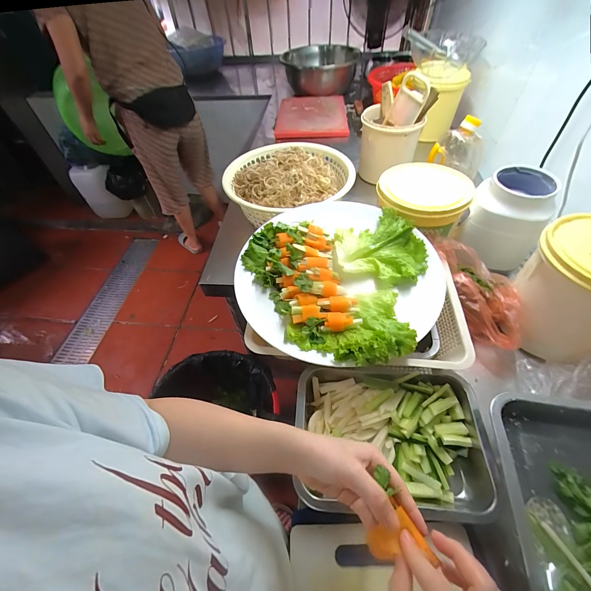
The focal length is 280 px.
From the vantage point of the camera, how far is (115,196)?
6.480 ft

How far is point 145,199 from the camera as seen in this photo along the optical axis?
1907 millimetres

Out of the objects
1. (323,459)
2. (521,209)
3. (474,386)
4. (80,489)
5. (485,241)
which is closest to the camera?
(80,489)

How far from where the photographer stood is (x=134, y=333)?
1631 mm

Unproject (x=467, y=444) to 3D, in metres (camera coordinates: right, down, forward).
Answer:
(0.241, 0.209, 0.394)

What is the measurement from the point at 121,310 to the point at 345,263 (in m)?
1.626

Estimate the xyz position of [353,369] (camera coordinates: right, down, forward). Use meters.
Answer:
(0.097, 0.123, 0.467)

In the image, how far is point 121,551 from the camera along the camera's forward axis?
16.1 cm

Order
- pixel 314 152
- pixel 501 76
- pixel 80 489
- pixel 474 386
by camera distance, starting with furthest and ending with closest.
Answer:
pixel 501 76 → pixel 314 152 → pixel 474 386 → pixel 80 489

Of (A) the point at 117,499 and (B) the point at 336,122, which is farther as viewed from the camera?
(B) the point at 336,122

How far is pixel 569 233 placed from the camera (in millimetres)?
432

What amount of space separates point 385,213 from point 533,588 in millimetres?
524

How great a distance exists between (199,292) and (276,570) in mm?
1642

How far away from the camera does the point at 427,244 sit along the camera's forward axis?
504mm

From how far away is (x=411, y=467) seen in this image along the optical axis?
15.45 inches

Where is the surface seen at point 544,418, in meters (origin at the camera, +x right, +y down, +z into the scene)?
(0.350, 0.173, 0.395)

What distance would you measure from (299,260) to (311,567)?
0.421m

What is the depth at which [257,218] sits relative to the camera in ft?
2.397

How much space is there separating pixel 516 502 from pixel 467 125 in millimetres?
727

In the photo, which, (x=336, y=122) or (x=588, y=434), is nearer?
(x=588, y=434)

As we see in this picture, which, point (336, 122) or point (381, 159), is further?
point (336, 122)

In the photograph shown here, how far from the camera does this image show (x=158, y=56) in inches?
42.95

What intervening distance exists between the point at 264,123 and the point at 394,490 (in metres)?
1.491
